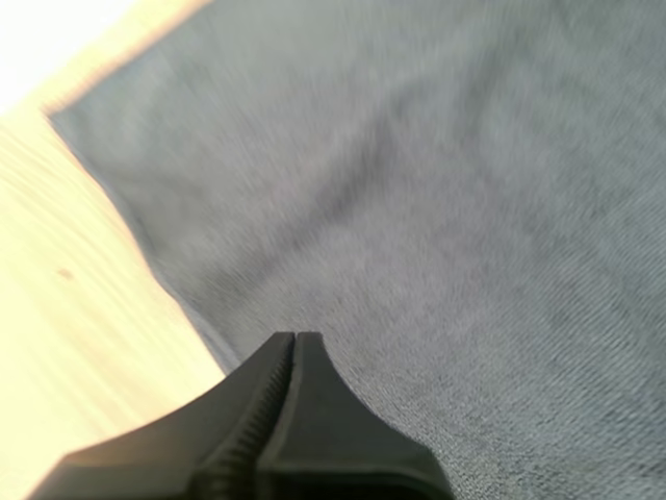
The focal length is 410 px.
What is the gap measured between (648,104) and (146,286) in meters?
0.26

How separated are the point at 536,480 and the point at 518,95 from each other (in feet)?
0.58

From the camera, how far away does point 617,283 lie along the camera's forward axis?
179mm

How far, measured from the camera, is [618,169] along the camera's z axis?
0.19 m

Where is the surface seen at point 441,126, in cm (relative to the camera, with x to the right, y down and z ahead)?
(5.0, -5.9, 19.7)

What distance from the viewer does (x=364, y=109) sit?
0.657 feet

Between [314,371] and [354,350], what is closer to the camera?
[314,371]

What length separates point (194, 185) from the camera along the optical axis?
19.6cm

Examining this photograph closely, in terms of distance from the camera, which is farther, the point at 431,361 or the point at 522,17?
the point at 522,17

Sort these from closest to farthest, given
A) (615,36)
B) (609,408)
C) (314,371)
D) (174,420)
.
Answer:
(174,420) → (314,371) → (609,408) → (615,36)

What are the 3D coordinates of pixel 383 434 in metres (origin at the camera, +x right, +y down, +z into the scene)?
(0.007, 0.029, 0.063)

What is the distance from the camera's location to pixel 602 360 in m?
0.17

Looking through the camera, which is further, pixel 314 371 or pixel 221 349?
pixel 221 349

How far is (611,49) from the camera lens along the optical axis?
0.670ft

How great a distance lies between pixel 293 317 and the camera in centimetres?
18.0

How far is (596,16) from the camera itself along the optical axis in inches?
8.21

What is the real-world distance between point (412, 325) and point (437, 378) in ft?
0.08

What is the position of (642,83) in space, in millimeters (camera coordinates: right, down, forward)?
(151, -81, 199)

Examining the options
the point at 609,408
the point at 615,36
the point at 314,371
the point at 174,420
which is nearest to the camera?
the point at 174,420

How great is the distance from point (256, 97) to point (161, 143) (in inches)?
2.08

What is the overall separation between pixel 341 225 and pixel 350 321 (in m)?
0.04

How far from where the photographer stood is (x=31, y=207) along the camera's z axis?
0.661 feet

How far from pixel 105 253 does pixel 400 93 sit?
0.17 m
